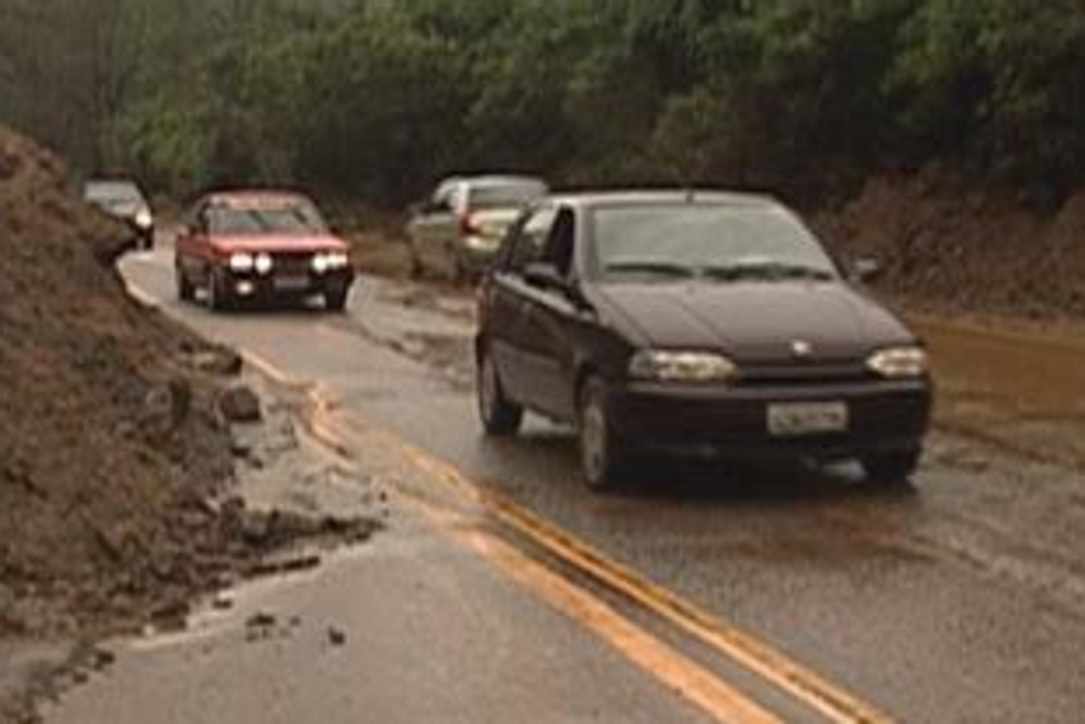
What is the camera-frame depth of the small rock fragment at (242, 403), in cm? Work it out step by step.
Edge pixels: (217, 403), (261, 403)
Real span across the line of sight ≈ 29.6 cm
Apparent span = 261 - 217 = 44 px
Focal length ≈ 2590 px
Depth = focal length × real span / apparent span = 2590 × 29.6 / 44 = 1742.4 cm
